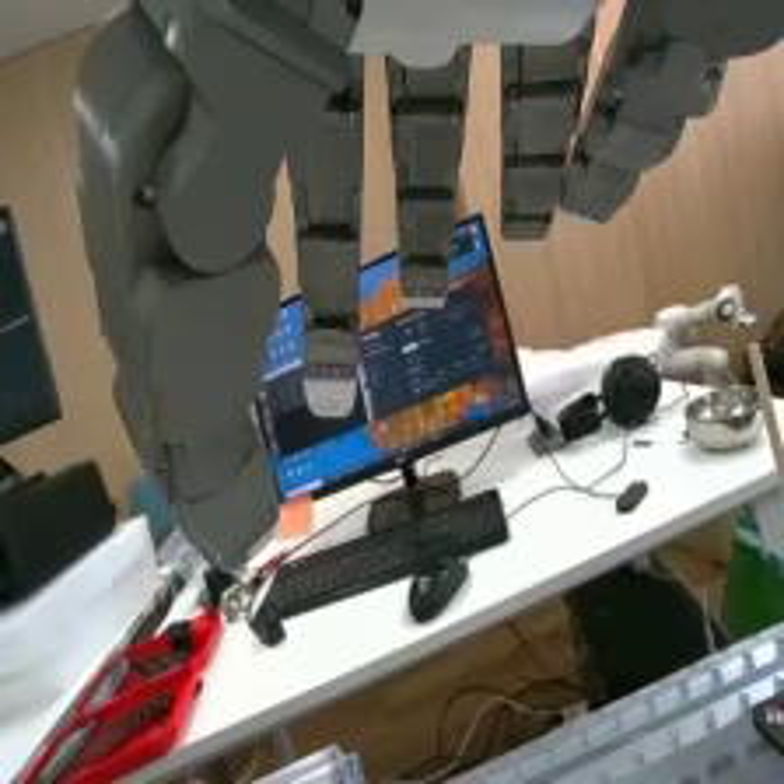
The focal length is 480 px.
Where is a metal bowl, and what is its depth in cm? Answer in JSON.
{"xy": [722, 421], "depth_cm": 73.4}
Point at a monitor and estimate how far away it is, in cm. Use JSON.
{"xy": [428, 379], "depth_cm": 99.2}
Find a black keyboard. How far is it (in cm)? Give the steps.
Pixel: (477, 523)
Edge pixels: (258, 612), (499, 508)
Span in pixels = sqrt((499 - 258)^2 + (612 - 508)^2) = 262 px
Actual span ≈ 43.6 cm
Depth = focal length * actual span / span in pixels = 480 * 43.6 / 262 = 79.9 cm
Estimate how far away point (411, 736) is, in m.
1.63
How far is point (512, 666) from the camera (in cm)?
170.4
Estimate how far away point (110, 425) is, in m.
2.72
